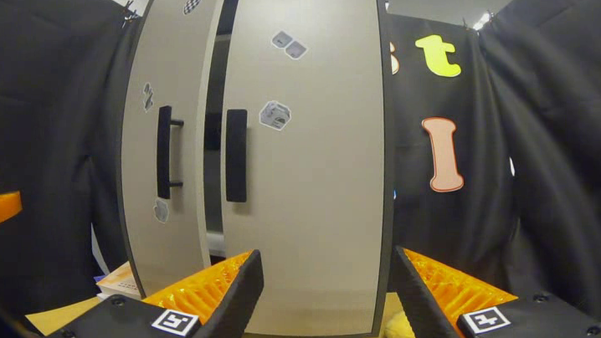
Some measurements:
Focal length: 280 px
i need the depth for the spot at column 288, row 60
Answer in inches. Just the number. 15
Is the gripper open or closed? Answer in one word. Open
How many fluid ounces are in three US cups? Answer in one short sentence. Three US cups hold 24 US fluid ounces.
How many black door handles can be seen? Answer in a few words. Two black handles.
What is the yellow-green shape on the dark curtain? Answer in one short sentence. It is a cutout of the letter t.
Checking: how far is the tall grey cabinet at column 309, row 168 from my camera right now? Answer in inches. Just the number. 15
